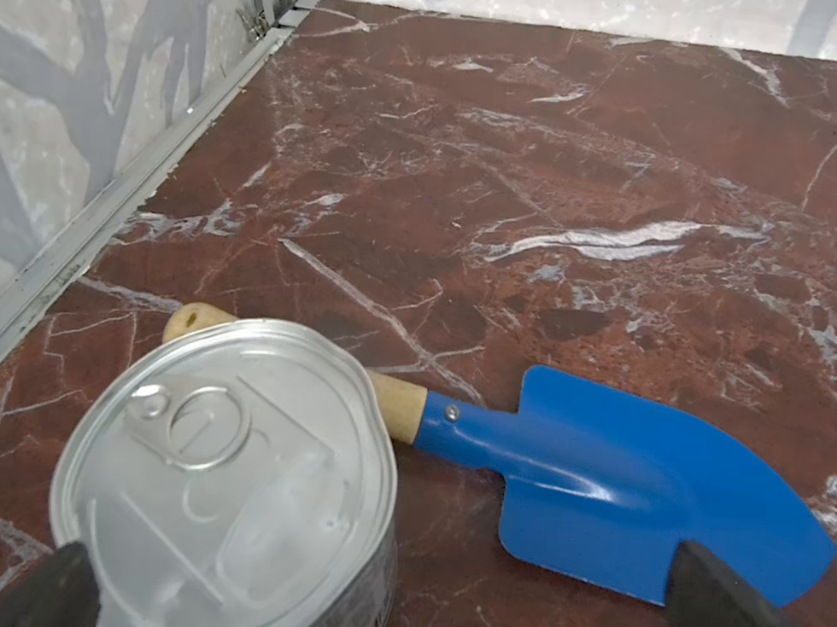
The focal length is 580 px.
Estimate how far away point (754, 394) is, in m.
0.20
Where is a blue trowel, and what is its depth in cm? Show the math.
Position in the image: (625, 476)
Opposite edges: (565, 574), (625, 393)
Apparent size = sqrt((625 - 565)**2 + (574 - 393)**2) = 191 px
Actual size ~ 6.0 cm
Depth = focal length * actual size / apparent size = 580 * 6.0 / 191 = 18.2 cm
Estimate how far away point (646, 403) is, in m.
0.20
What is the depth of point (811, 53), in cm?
38.4
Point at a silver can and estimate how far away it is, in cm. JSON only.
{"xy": [221, 494], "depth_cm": 12.9}
